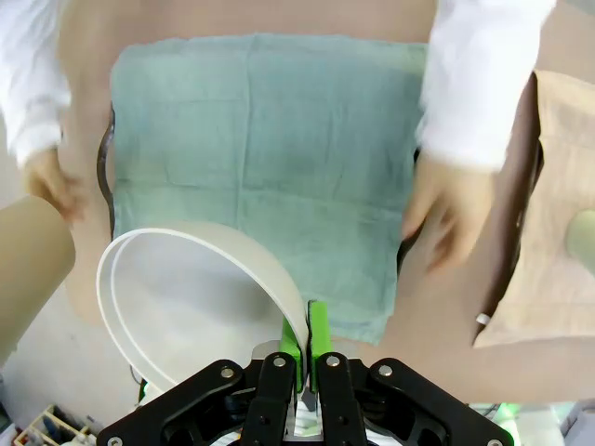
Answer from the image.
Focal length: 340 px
<question>What depth would a depth sensor at the camera report for the point at 152,264? I need it in cm. Tell me briefly.</question>
<answer>About 15.8cm from the camera.</answer>
<question>camera distance: the green mat near 270,158 less than the white bowl near 186,297? (yes/no)</question>
<answer>no</answer>
<question>What is the range offset of the point at 35,373 behind the point at 177,137? I need it in cm. Answer in a sentence.</question>
<answer>The gap is 177.4cm.</answer>
